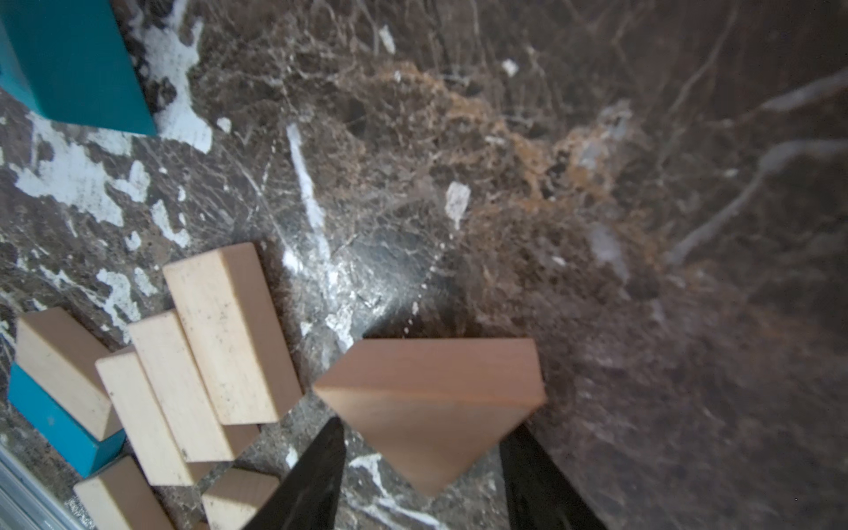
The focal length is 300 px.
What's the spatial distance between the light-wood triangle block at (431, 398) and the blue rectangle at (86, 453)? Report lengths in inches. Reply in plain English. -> They're about 7.7 inches apart.
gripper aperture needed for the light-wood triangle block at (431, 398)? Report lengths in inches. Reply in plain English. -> That'd be about 1.7 inches.
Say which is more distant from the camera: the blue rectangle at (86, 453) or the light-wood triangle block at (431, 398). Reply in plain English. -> The more distant is the blue rectangle.
